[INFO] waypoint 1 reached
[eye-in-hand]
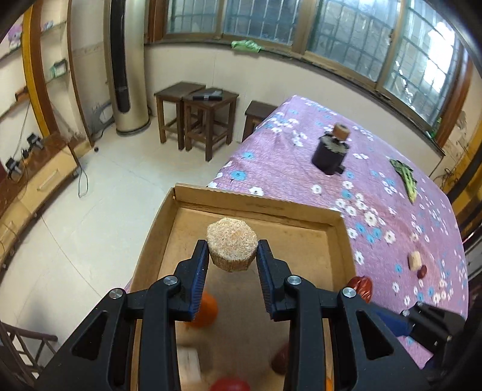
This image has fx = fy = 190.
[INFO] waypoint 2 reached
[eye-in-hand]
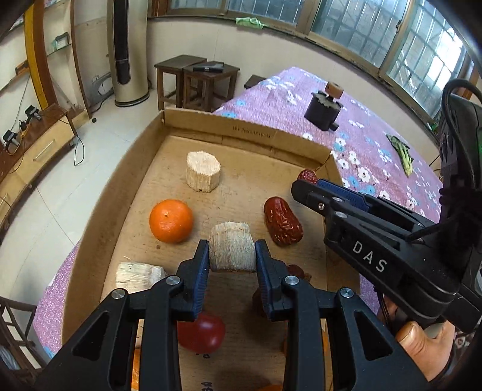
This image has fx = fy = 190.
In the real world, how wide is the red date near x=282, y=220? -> 2.6 centimeters.
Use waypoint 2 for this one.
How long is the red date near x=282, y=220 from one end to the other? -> 4.4 centimeters.
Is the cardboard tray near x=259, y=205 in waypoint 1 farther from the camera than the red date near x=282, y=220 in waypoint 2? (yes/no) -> Yes.
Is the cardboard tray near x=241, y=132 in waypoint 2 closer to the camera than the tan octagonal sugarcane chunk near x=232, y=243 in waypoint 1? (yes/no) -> No.
